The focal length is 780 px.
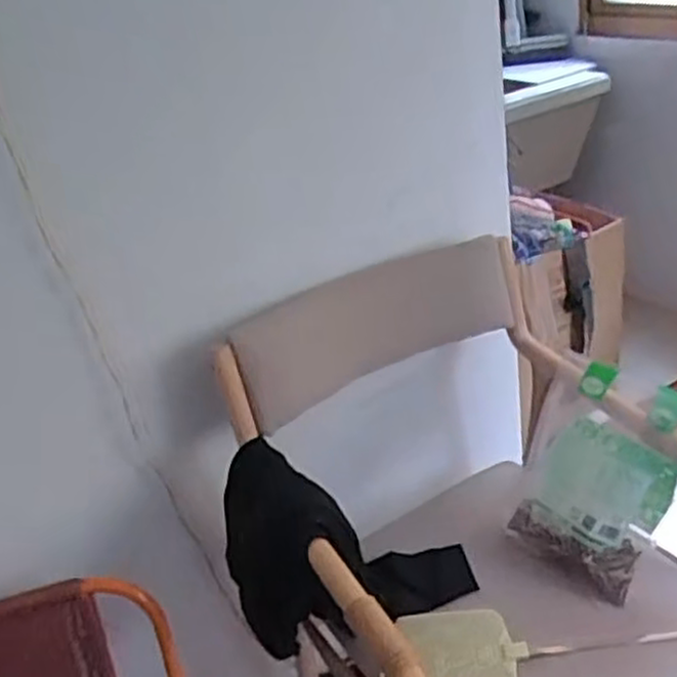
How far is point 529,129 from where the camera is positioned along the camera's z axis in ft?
7.63

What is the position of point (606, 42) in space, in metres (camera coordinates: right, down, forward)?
(0.923, -1.018, 2.591)

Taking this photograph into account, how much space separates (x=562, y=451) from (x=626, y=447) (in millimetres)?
90

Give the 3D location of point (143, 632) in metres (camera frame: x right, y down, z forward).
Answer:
(-0.250, 0.379, 1.031)

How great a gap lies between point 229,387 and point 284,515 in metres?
0.18

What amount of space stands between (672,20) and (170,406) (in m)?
1.76

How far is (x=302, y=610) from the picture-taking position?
3.406 ft

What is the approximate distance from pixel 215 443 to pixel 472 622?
44.1 cm

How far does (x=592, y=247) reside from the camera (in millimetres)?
1589

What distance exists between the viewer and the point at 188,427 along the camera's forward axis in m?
1.15

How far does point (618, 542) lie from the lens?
3.366ft

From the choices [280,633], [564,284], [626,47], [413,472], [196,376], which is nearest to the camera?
[280,633]

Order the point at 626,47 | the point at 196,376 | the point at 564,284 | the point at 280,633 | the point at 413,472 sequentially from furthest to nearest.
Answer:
1. the point at 626,47
2. the point at 564,284
3. the point at 413,472
4. the point at 196,376
5. the point at 280,633

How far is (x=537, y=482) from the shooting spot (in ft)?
3.72

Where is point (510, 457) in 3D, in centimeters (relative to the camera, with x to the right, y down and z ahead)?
(30.0, 20.7, 134.2)

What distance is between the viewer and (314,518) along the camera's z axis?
103.5cm

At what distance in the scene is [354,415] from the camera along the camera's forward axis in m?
1.21

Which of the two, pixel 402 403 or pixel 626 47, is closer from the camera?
pixel 402 403

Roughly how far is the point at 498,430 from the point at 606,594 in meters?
0.36

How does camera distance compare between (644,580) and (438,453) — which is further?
(438,453)

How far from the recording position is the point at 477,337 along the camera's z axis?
1.21 metres

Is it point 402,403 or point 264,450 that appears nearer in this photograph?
point 264,450

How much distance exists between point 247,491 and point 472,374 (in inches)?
16.96
